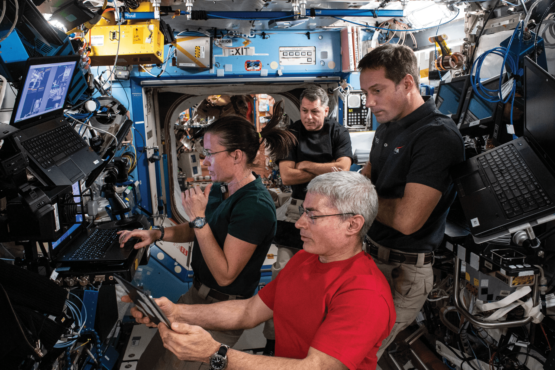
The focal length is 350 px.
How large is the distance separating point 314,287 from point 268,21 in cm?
292

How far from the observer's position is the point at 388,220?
167cm

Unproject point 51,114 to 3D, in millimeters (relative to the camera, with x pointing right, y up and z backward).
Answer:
(-1357, 421, -2125)

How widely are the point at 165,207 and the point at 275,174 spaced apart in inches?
92.4

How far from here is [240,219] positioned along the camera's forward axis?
1.68 metres

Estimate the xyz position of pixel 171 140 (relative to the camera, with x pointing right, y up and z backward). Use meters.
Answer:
(-1.56, 0.66, -5.21)

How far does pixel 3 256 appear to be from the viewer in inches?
75.1

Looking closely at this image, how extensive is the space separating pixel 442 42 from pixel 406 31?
668 millimetres

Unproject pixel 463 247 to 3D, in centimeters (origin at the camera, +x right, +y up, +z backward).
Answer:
(99, -33, -189)

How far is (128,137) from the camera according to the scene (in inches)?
142

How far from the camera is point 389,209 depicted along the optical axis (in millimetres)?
1668

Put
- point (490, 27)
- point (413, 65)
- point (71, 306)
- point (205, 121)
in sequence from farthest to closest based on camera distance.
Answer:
point (205, 121), point (490, 27), point (71, 306), point (413, 65)

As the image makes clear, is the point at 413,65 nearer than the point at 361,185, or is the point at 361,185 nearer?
the point at 361,185

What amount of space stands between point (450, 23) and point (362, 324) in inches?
128

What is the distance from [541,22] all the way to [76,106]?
10.3 ft

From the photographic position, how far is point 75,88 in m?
2.47

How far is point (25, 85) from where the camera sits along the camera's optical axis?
5.54 ft

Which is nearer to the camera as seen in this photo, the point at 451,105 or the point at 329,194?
the point at 329,194

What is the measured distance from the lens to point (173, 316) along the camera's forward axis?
1550mm

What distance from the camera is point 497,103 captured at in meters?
2.37

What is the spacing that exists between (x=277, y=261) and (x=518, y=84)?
2.21 meters

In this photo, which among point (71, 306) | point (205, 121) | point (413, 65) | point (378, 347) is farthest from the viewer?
point (205, 121)

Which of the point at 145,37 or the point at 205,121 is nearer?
the point at 145,37
